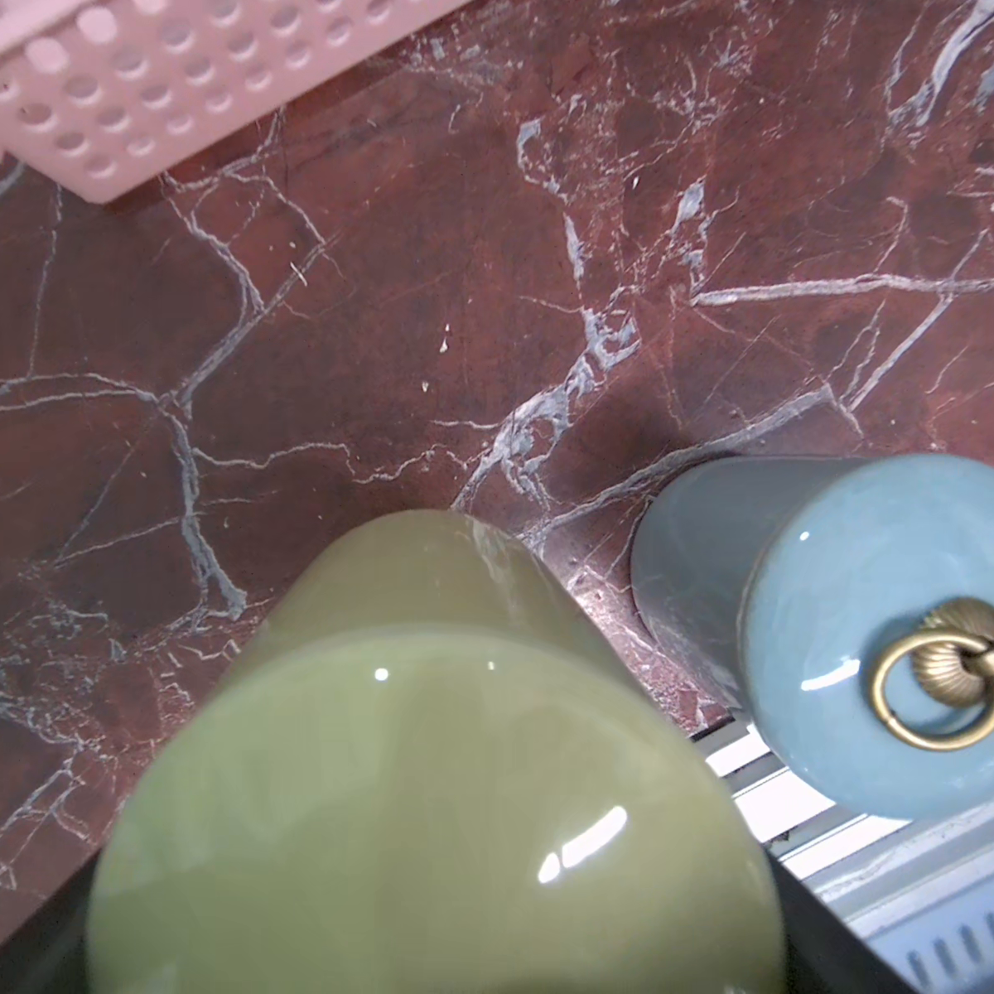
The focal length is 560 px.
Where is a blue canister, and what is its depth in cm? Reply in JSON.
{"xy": [871, 595], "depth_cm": 12.0}
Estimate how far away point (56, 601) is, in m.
0.220
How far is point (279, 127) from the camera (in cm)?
20.4
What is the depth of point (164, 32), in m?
0.146
